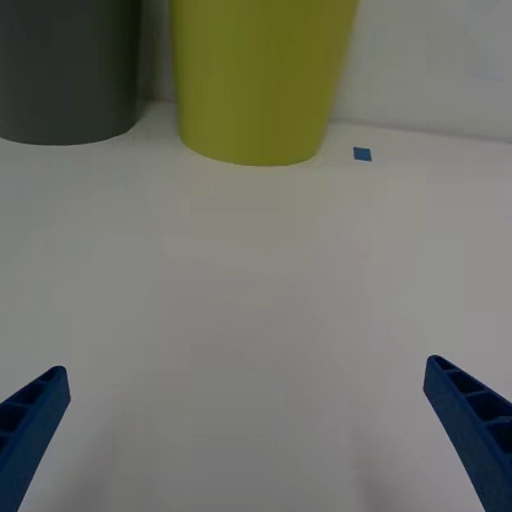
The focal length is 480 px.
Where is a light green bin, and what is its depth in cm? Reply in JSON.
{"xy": [262, 6], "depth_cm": 39.2}
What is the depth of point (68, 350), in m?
0.25
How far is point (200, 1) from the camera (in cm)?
40.6
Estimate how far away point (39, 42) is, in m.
0.42
